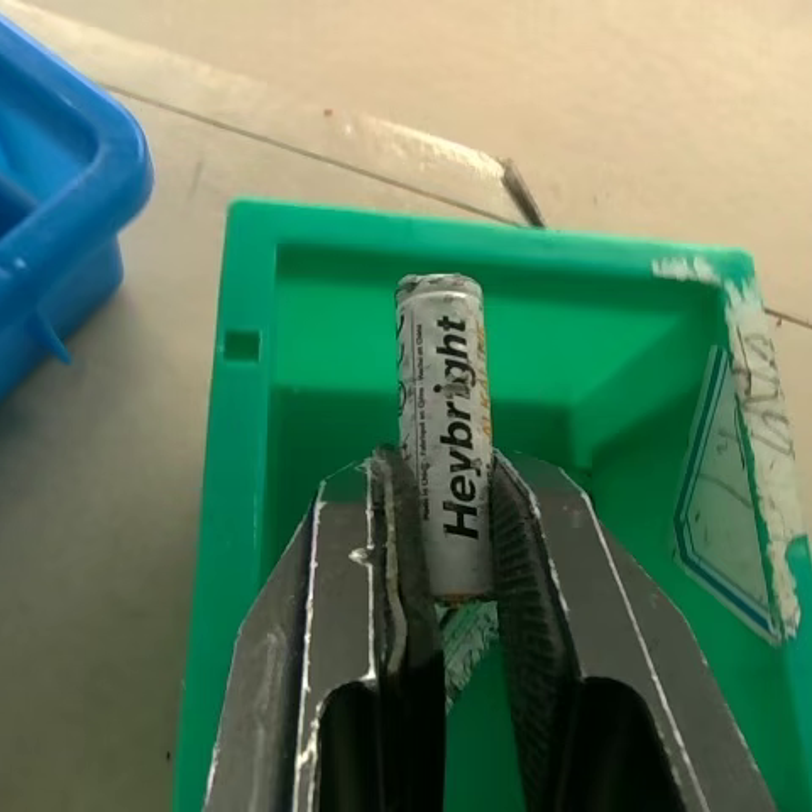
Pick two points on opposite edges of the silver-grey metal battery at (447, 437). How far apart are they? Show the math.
Real span ≈ 1.3 cm
Endpoints: (402, 441), (491, 435)
Span in pixels = √((491 − 402)² + (441 − 435)²) = 89 px
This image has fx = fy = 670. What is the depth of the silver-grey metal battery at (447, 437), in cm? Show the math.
Depth = focal length × real span / span in pixels = 670 × 1.3 / 89 = 9.8 cm
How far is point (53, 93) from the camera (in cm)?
14.7
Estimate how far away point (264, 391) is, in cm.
12.4
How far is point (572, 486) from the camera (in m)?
0.081
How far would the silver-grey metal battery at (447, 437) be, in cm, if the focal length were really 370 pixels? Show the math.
Depth = focal length × real span / span in pixels = 370 × 1.3 / 89 = 5.4 cm
